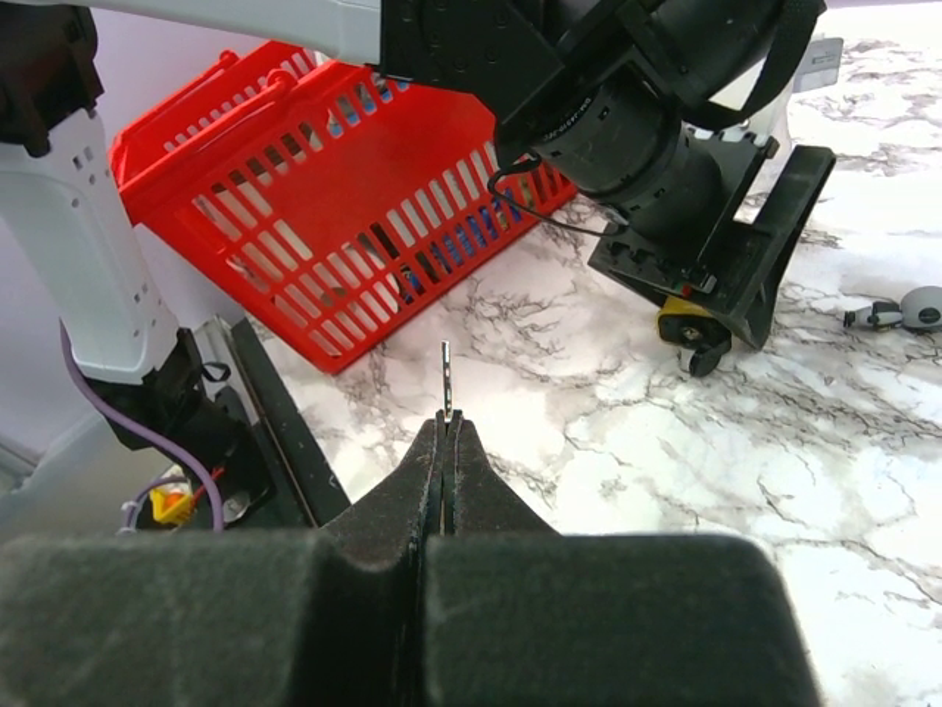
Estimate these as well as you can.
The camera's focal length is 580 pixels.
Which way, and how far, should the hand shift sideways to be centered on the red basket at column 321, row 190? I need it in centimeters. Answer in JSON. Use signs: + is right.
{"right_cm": -11}

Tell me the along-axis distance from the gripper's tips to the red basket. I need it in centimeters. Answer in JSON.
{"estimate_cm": 31}

